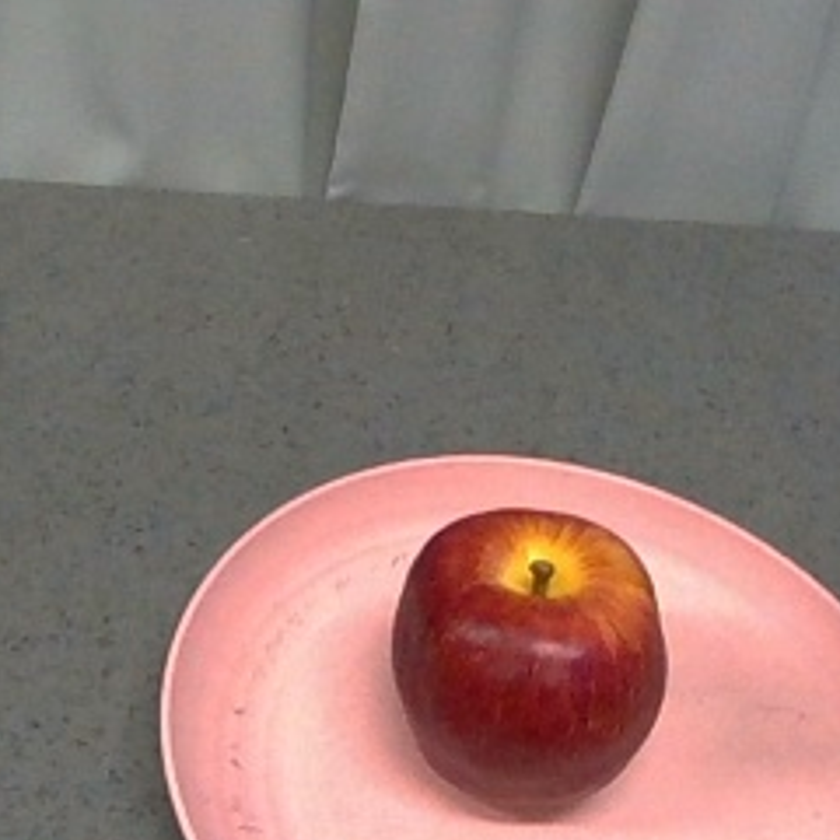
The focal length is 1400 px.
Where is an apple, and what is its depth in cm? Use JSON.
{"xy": [526, 635], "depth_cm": 36.5}
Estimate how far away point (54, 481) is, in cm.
51.9
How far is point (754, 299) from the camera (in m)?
0.65
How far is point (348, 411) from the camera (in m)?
0.56
